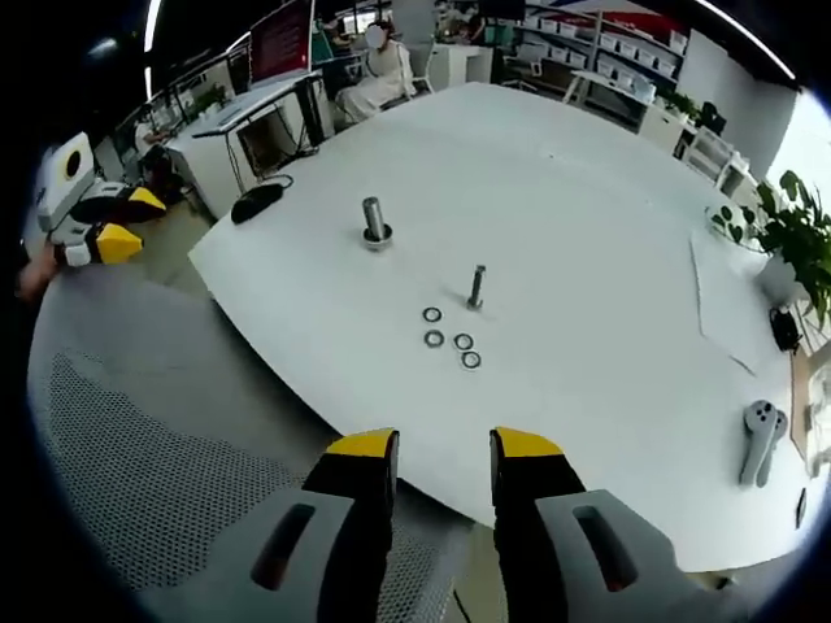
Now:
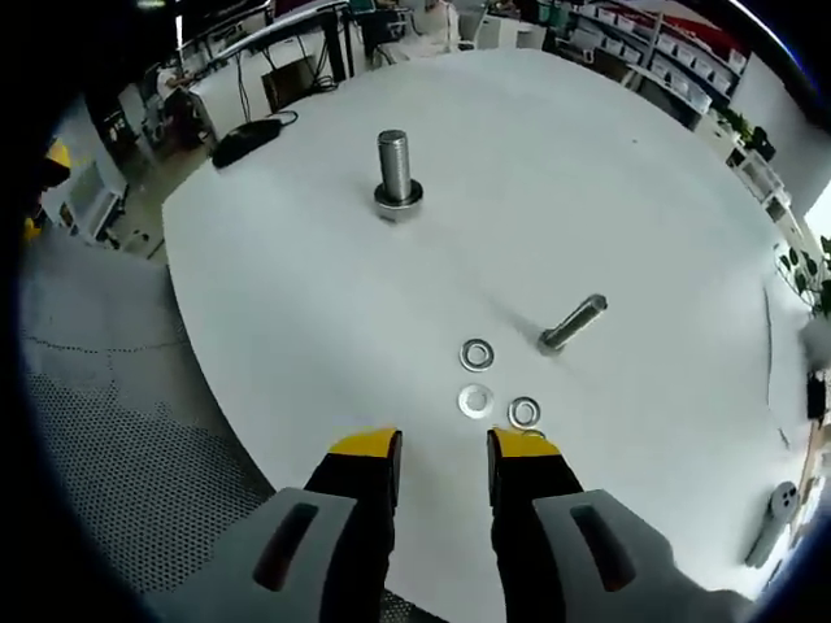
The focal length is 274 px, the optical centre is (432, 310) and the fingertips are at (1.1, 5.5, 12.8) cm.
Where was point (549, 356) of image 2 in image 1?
[474, 310]
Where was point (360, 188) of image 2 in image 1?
[349, 233]
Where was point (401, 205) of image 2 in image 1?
[381, 241]
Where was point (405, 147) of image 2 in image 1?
[378, 206]
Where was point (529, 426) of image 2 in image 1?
[467, 350]
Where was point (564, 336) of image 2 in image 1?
[478, 297]
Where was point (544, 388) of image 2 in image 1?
[475, 329]
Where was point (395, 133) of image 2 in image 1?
[372, 199]
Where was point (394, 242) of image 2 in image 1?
[375, 264]
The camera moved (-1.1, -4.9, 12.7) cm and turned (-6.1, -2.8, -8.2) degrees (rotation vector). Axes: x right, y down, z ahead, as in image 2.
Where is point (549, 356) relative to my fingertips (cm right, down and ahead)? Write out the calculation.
Match in image 1: (474, 310)
Lens distortion: small
With the camera's turn undone = (474, 310) rotated by (6.1, 2.8, 8.2) degrees = (490, 288)
Disparity in y = 288 - 356 = -68 px
Pixels from centre = 288 - 310 = -22 px
Depth = (focal length × move down - pixels from centre × move ahead) / disparity = (274 × (-4.9) - (-22) × 12.7) / (-68) = (-1342.6 - (-279.4)) / (-68) = -1063.2 / (-68) = 15.6 cm
Right of the camera ≈ 7.2 cm
Down from the camera ≈ 2.8 cm
From the fingertips = (right, down, depth) - fingertips = (7.2, 2.8, 15.6) - (1.1, 5.5, 12.8) = (6.1, -2.7, 2.8) cm
Between the fingers? no
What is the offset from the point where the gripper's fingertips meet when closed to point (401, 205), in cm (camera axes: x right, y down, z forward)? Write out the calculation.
Match in image 1: (381, 241)
Lens distortion: small
With the camera's turn undone = (381, 241) rotated by (6.1, 2.8, 8.2) degrees = (406, 204)
Disparity in x = 406 - 401 = 5 px, too small to triangulate
Depth ≈ 18.4 cm
Right of the camera ≈ -2.2 cm
Down from the camera ≈ -7.5 cm
From the fingertips = (right, down, depth) - fingertips = (-2.2, -7.5, 18.4) - (1.1, 5.5, 12.8) = (-3.3, -13.0, 5.6) cm
Between the fingers? no
